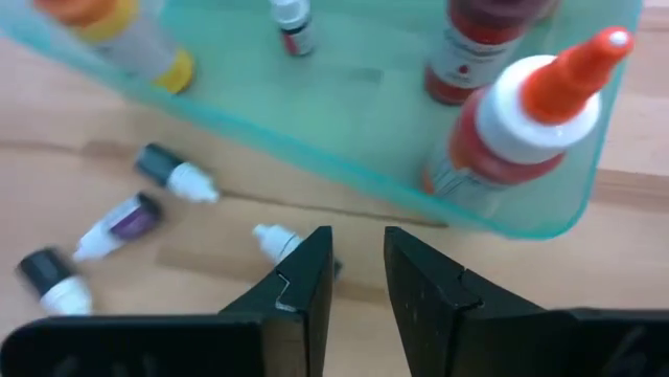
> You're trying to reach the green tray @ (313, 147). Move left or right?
left
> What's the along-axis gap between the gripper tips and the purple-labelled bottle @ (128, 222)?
about 6.3 centimetres
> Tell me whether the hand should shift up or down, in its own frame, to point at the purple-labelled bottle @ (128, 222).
down
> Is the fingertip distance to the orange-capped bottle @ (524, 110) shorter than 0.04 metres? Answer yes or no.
no
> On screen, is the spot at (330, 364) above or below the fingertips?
below
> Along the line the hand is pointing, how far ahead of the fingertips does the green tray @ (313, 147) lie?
about 9.4 centimetres
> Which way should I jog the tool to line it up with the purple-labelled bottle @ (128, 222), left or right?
left
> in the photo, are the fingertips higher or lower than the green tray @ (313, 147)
lower
